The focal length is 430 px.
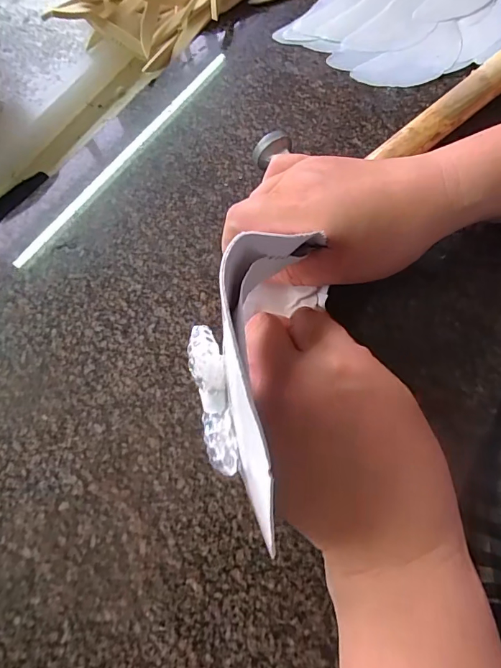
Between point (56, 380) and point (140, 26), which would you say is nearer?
point (56, 380)

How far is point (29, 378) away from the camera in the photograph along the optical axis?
0.287 meters

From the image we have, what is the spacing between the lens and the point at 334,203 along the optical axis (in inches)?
8.00

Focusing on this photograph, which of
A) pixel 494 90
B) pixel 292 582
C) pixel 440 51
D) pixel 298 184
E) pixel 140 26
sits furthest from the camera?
pixel 140 26

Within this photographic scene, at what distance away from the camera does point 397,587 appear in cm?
17.0

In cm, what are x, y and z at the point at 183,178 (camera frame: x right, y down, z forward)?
(-4.8, -12.1, 30.8)

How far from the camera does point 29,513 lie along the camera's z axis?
10.55 inches

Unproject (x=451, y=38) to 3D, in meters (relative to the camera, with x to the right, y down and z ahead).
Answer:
(0.171, -0.254, 0.304)

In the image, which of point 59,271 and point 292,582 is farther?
point 59,271

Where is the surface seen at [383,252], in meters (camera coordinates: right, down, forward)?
(0.070, -0.046, 0.213)

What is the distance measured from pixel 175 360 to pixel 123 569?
0.342 feet

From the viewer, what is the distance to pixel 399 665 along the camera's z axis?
0.165m

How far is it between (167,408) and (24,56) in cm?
32.7

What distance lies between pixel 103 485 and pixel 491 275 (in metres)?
0.258

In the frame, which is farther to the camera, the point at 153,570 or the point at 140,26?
the point at 140,26

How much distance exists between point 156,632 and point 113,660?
0.022 meters

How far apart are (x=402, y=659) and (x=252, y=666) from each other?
0.095 metres

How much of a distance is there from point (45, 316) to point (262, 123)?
0.205 meters

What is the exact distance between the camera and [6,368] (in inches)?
11.43

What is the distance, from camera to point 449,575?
170 millimetres

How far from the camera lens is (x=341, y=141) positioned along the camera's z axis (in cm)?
29.6

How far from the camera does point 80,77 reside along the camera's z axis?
13.26 inches

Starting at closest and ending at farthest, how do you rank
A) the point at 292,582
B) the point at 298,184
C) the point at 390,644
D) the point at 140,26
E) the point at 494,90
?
the point at 390,644 < the point at 298,184 < the point at 292,582 < the point at 494,90 < the point at 140,26
